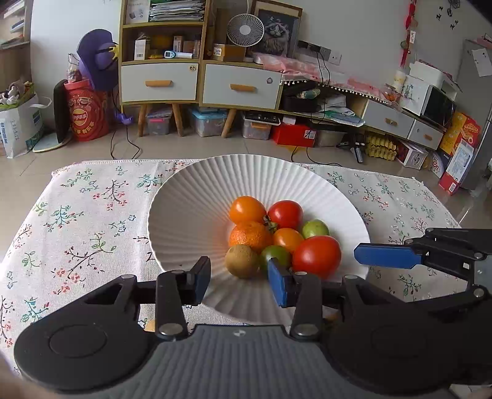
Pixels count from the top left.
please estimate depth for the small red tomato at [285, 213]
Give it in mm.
216
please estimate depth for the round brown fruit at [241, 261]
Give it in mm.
170
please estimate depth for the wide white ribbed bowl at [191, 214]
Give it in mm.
218
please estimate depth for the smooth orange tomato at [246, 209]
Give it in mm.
221
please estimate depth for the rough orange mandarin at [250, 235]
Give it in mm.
190
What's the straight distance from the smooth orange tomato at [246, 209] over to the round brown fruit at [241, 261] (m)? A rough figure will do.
0.06
